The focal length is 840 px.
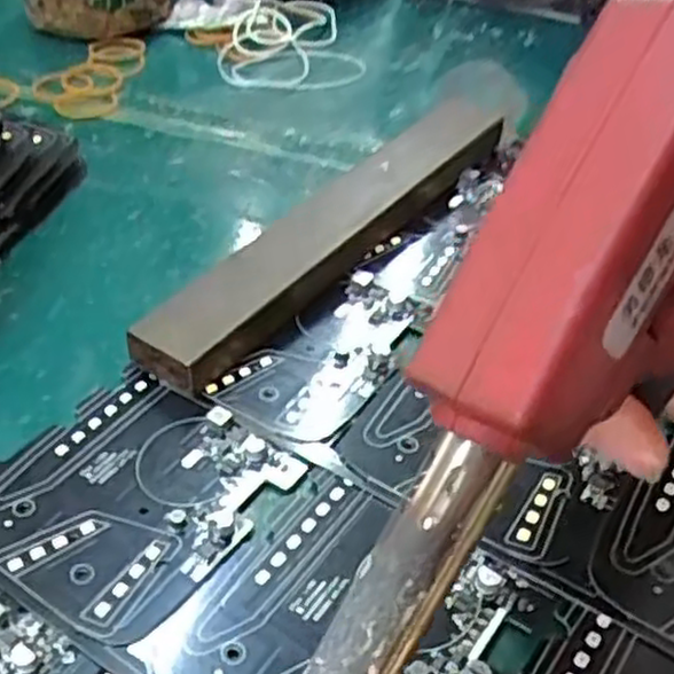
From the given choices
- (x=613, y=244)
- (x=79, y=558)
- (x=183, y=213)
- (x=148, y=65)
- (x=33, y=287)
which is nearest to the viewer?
(x=613, y=244)

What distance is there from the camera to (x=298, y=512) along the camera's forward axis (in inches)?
9.62

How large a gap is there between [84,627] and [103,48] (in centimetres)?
34.8

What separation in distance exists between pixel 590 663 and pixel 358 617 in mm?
97

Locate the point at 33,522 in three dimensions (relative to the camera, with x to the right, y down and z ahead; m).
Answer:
(-0.090, 0.054, 0.234)

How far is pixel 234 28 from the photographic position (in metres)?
0.490

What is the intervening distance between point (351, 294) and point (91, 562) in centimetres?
14.9

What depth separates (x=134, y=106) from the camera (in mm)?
427

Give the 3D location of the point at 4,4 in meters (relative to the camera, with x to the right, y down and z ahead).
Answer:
(-0.196, -0.194, 0.496)

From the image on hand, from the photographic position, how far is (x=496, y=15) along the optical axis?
53.3cm

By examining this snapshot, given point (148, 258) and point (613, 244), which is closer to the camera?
point (613, 244)

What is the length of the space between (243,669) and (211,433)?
8.4 centimetres

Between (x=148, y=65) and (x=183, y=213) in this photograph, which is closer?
(x=183, y=213)

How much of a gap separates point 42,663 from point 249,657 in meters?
0.054

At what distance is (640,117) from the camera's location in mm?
150

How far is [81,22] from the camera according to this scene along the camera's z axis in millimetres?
466

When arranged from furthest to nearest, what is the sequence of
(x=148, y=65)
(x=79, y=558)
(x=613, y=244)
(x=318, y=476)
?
(x=148, y=65) → (x=318, y=476) → (x=79, y=558) → (x=613, y=244)

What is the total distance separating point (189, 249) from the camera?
344mm

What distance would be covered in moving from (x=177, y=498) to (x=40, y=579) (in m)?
0.048

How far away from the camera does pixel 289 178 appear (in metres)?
0.383

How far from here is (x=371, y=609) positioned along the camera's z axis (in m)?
0.149

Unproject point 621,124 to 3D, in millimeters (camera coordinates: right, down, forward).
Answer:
(46, -34, 151)

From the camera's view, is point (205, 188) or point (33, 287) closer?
point (33, 287)
